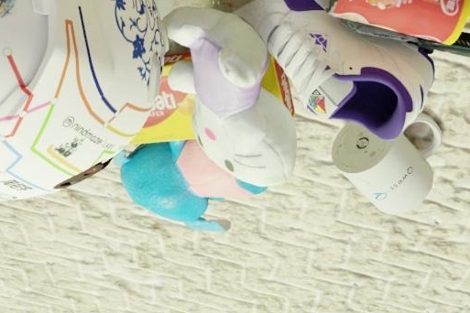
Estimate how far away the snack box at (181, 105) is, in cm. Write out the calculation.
Edges: (141, 128), (295, 113)
Real span ≈ 17.3 cm
Apparent span = √((295 − 141)² + (128 − 113)²) = 155 px
Focal length ≈ 840 px
Distance = focal length × real span ÷ apparent span = 840 × 17.3 ÷ 155 = 93.8 cm
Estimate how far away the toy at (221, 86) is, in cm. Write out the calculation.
Edges: (194, 7), (274, 186)
Real span ≈ 19.2 cm
Apparent span = √((274 − 194)² + (186 − 7)²) = 196 px
Distance = focal length × real span ÷ apparent span = 840 × 19.2 ÷ 196 = 82.3 cm
